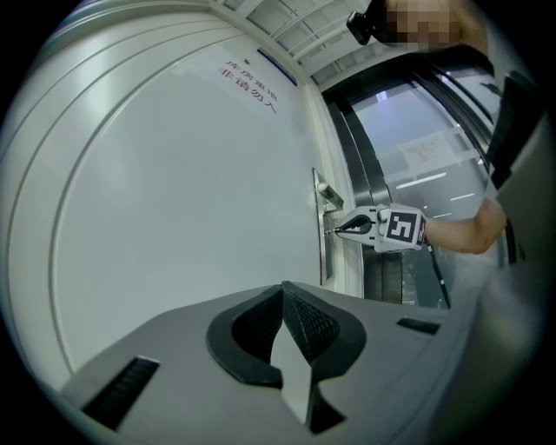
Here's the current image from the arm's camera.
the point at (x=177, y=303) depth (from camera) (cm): 10.1
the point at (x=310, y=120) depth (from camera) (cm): 51.3
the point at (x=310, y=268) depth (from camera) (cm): 27.9
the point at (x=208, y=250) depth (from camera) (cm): 13.9
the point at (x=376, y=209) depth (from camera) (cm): 25.5
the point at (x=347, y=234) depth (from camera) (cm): 30.2
